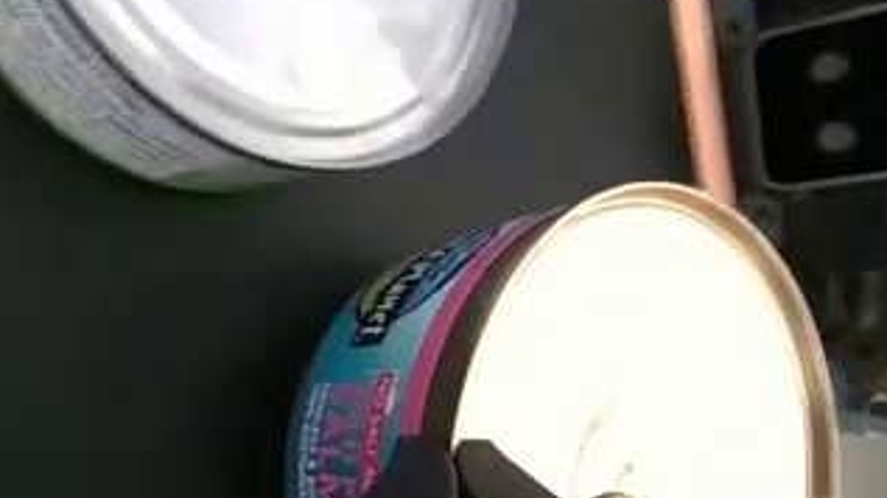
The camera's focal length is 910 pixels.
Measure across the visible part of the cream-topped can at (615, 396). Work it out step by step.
True size ≈ 8.7 cm
Endpoints: (320, 344), (835, 436)
Size in the image = √((835 − 320)² + (436 − 344)²) = 523 px
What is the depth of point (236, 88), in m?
0.117
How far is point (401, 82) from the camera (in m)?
0.136
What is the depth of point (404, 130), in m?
0.135
